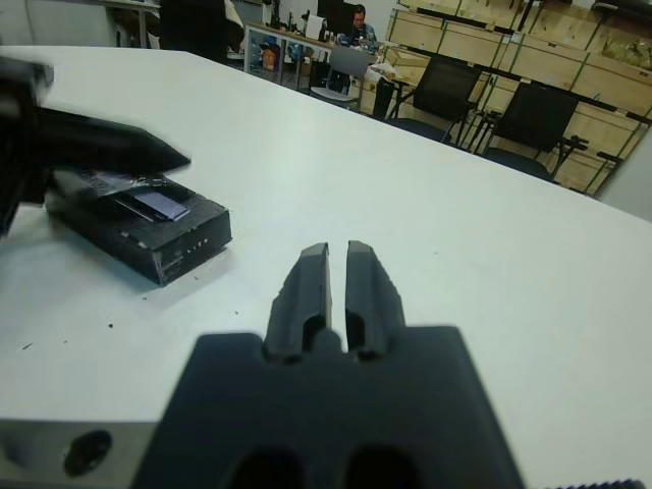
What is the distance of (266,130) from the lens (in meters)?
0.428

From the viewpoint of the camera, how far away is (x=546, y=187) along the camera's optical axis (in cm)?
50.3

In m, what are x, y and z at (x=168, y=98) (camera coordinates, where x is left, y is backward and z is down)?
(0.256, -0.458, -0.249)

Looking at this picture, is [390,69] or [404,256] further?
[390,69]

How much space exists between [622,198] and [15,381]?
292.8 cm

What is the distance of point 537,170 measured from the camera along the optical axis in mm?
2036

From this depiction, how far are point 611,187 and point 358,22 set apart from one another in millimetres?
2993

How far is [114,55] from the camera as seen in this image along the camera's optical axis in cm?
63.9

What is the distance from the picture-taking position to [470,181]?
438mm

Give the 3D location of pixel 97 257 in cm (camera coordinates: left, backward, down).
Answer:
(13.9, -17.5, -0.2)

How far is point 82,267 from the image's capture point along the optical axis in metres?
0.166

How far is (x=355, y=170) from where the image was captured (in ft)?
1.230

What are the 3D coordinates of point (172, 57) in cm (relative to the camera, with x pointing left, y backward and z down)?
(41.6, -76.0, -51.9)

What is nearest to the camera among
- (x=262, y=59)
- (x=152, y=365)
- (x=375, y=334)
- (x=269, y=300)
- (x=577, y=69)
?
(x=375, y=334)

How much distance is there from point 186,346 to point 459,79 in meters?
2.798

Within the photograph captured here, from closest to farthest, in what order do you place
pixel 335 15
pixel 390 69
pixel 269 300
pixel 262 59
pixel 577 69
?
pixel 269 300, pixel 577 69, pixel 390 69, pixel 335 15, pixel 262 59

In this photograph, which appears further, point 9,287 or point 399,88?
point 399,88

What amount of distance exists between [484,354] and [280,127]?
0.416m

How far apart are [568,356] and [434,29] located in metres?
3.226

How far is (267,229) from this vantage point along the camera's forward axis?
0.234 metres

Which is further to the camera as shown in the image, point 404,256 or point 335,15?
point 335,15

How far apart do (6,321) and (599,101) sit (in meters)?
2.901

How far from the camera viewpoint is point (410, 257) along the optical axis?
0.808 feet
